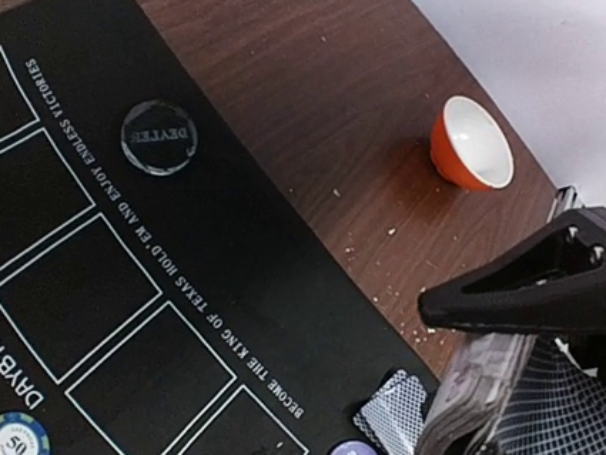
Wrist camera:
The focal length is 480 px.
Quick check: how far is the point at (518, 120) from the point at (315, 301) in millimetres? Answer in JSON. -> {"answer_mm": 549}
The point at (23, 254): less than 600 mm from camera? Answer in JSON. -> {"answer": true}
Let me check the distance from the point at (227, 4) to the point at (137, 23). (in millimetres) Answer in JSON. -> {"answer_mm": 115}
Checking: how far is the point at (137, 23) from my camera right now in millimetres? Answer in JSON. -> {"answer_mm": 377}
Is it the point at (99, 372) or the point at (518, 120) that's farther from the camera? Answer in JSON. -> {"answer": "point at (518, 120)"}
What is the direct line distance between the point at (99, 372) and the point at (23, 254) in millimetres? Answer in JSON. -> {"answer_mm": 89}
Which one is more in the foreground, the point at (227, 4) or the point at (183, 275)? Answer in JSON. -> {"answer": "point at (183, 275)"}
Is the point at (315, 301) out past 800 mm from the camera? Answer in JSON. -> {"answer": false}
